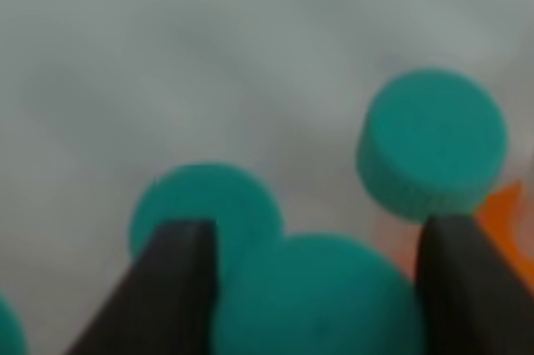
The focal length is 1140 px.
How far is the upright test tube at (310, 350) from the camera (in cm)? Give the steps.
True size ≈ 2.0 cm
Opposite edges: (211, 350), (425, 350)
Size in pixels = 425 - 211 = 214 px
Distance from the camera = focal length · true size / size in pixels = 1140 · 2.0 / 214 = 10.7 cm
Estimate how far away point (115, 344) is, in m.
0.09
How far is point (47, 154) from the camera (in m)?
0.29
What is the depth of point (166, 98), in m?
0.30
